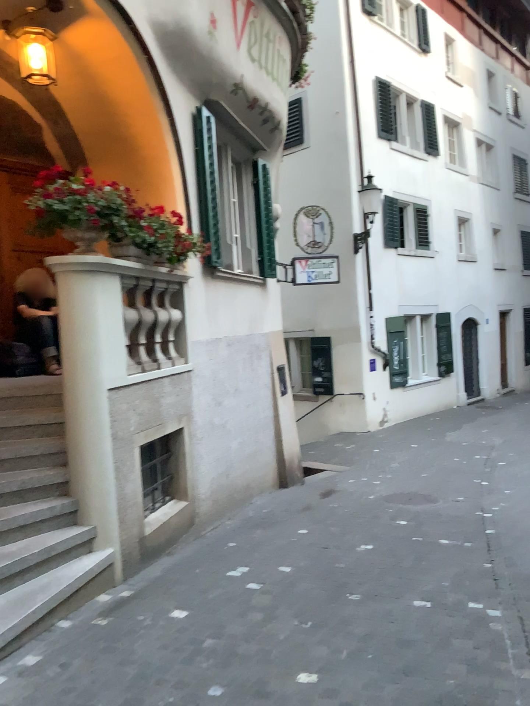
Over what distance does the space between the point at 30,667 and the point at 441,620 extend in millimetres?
2258

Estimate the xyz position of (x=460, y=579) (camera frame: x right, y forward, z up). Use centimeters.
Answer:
(137, 411, -163)

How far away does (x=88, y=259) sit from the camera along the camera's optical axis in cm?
402

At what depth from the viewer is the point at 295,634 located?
3.25 metres

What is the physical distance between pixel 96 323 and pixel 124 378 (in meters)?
0.51

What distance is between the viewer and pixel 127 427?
4355 millimetres

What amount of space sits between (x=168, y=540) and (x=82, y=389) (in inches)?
61.9

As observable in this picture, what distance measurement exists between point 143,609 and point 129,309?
7.42ft

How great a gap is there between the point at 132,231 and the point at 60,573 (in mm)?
2392

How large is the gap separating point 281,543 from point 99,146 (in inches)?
134

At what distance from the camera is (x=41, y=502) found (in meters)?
3.91

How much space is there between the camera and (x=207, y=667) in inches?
113

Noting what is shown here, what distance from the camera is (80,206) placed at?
3.91 m

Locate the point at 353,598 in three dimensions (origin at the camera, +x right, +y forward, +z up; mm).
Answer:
(571, 3760, -1616)

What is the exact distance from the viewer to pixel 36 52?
413cm

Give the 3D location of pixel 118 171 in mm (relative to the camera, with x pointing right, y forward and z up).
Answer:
(-1011, 4109, 1216)

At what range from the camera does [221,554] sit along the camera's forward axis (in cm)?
465

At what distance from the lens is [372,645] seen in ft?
10.3
